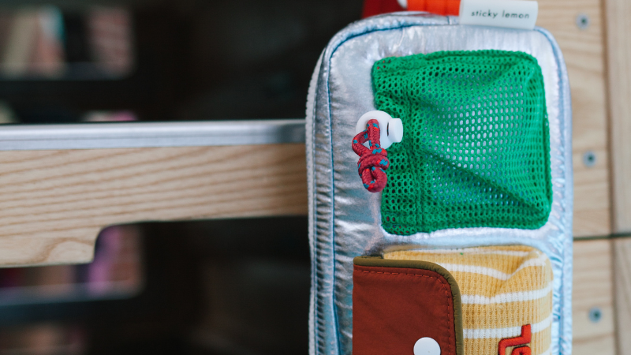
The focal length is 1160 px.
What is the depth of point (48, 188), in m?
0.468
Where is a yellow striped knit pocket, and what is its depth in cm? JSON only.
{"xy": [500, 330], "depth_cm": 44.6}
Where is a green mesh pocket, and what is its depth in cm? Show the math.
Pixel: (464, 141)
Edge pixels: (453, 54), (476, 225)
Apparent size = sqrt((476 - 453)^2 + (225 - 54)^2) = 173 px
Actual size ≈ 6.7 cm
Depth = focal length * actual size / apparent size = 1160 * 6.7 / 173 = 44.9 cm
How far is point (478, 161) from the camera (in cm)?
45.5
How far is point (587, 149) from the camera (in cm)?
53.1
